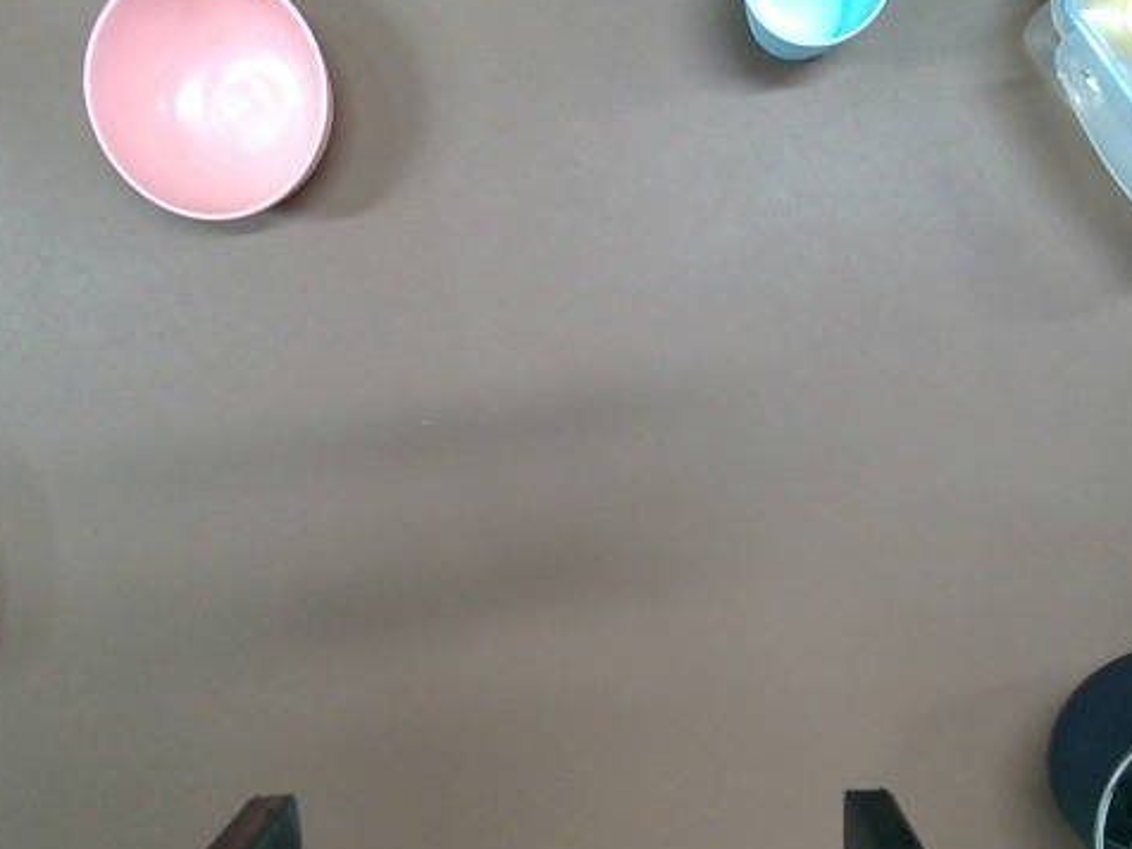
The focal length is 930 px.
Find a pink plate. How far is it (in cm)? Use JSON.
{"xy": [206, 65], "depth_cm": 53.7}
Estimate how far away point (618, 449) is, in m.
0.586
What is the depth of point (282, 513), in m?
0.606
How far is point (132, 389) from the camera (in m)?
0.593
